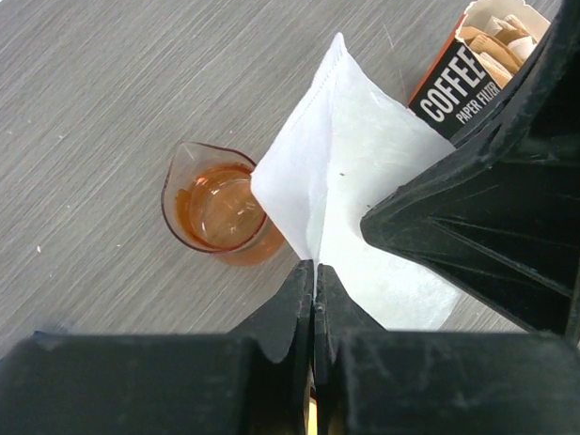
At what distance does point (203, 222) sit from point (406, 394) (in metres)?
0.37

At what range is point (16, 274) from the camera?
40.3 cm

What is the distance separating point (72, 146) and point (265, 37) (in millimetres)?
222

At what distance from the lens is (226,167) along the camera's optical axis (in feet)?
1.02

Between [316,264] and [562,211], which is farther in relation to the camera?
[316,264]

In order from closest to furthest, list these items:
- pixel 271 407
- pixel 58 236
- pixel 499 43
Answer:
pixel 271 407
pixel 499 43
pixel 58 236

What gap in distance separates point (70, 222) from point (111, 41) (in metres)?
0.19

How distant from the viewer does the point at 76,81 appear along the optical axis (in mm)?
424

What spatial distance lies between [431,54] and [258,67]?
7.10 inches

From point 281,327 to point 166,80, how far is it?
39.2 centimetres

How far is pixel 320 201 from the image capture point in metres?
0.15

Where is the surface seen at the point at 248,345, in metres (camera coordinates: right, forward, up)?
(-0.004, 0.038, -0.012)

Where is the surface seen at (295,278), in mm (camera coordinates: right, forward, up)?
(2, 125, -19)

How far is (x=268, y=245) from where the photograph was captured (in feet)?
1.24

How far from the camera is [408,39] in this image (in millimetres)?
418

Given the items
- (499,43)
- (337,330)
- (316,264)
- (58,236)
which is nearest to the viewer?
(337,330)

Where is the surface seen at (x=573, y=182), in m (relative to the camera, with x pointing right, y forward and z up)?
(0.065, 0.088, 0.008)

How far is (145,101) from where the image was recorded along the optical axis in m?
0.42

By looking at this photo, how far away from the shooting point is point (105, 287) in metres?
0.40

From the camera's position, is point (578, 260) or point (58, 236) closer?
point (578, 260)

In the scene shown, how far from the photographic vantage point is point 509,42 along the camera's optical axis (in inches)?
11.19

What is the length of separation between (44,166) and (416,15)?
408 millimetres

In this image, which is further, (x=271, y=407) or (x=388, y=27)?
(x=388, y=27)
